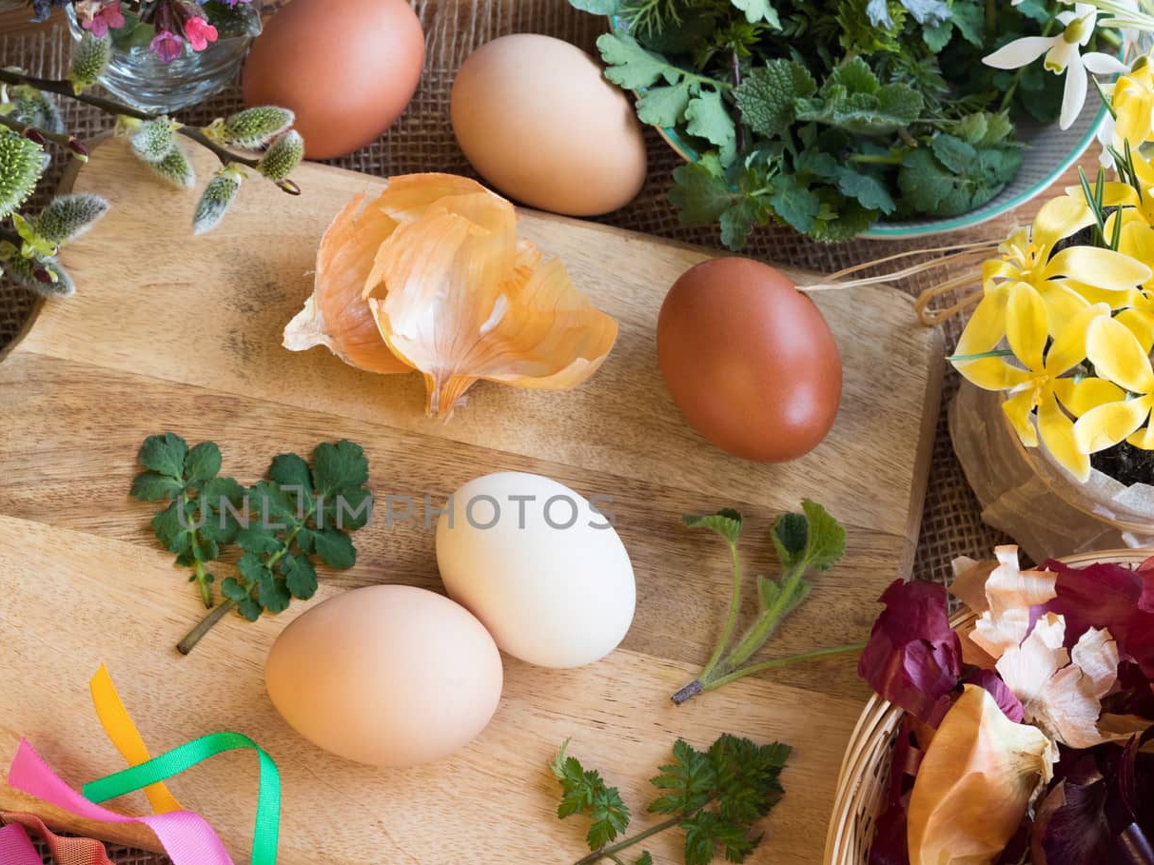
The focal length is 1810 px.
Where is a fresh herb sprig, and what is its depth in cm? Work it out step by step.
Position in the image: (253, 520)
Opposite edges: (153, 520), (366, 524)
Size in the image = sqrt((366 - 153)^2 + (524 - 520)^2) = 213 px
Real size ≈ 5.5 cm
Distance from the camera = focal length * real size / size in the image = 1810 * 5.5 / 213 = 46.7 cm
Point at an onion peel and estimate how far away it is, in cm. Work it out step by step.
Position in the image: (448, 296)
Opposite edges: (317, 259), (613, 344)
Size in the image = sqrt((613 - 317)^2 + (344 - 259)^2) = 308 px
Real size ≈ 8.0 cm
Distance from the camera = focal length * real size / size in the image = 1810 * 8.0 / 308 = 47.0 cm
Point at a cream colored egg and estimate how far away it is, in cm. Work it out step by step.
Position in the image: (385, 677)
Opposite edges: (267, 670), (501, 679)
Size in the image = sqrt((501 - 267)^2 + (679 - 670)^2) = 234 px
Real size ≈ 5.5 cm
Distance from the camera = focal length * real size / size in the image = 1810 * 5.5 / 234 = 42.5 cm
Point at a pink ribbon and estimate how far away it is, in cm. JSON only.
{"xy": [172, 837], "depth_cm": 42.8}
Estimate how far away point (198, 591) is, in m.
0.462
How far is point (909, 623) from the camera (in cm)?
42.3
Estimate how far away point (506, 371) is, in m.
0.471
